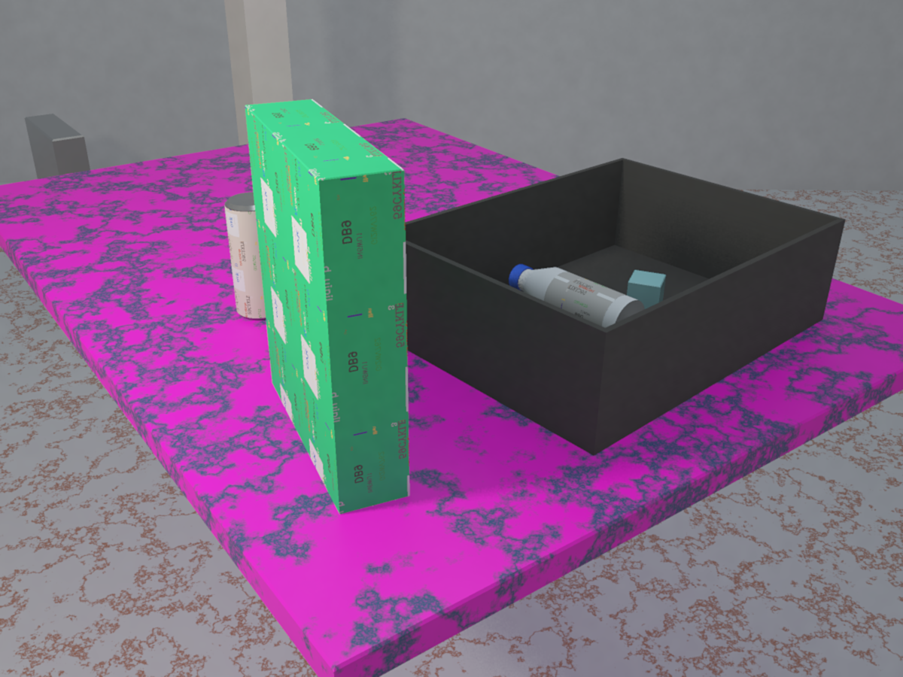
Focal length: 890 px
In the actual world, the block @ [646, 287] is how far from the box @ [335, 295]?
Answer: Best guess: 19.2 in.
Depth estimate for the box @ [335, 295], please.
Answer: I'd estimate 24.1 in.
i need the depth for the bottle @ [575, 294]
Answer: The depth is 37.4 in.
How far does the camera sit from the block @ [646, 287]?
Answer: It's 39.3 in away.
